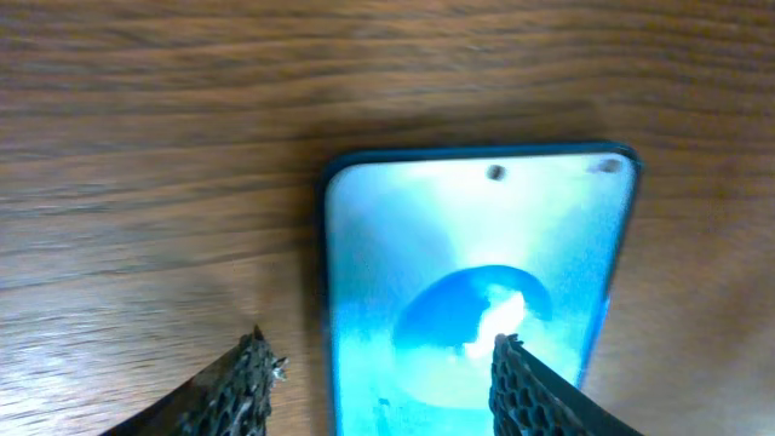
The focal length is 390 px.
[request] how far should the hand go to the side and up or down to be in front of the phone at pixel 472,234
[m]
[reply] right: 0.020m; up: 0.030m
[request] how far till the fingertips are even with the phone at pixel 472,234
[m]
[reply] about 0.007m
